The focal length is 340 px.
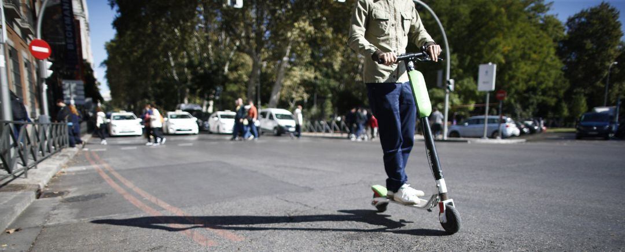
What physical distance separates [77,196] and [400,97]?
4.13 m

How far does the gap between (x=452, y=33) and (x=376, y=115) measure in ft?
86.6

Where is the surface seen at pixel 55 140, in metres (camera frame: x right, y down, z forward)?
(-6.18, 0.35, 8.20)

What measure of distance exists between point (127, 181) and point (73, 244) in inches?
117

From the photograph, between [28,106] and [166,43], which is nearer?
[28,106]

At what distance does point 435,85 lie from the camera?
90.5 feet

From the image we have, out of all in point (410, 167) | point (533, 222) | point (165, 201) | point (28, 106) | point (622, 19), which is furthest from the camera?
point (28, 106)

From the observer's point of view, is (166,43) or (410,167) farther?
(166,43)

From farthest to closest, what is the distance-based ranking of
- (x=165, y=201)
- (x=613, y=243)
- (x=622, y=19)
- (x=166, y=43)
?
(x=166, y=43) > (x=622, y=19) > (x=165, y=201) > (x=613, y=243)

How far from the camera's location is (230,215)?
10.4 feet

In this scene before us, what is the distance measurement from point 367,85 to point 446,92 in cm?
1531

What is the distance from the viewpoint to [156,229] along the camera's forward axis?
280cm

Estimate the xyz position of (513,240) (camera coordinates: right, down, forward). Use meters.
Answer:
(1.38, 0.79, 2.34)

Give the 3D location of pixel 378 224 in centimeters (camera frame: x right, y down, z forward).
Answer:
(54, 80, 278)

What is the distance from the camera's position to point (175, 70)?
3866 centimetres

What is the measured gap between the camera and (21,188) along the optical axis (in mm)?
4184

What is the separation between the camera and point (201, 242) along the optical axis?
247cm

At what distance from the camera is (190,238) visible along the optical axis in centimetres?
257

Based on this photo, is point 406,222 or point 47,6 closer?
point 406,222

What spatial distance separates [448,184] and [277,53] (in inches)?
889

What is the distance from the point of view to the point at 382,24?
110 inches

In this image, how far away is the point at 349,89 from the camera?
38750mm

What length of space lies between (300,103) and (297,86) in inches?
398
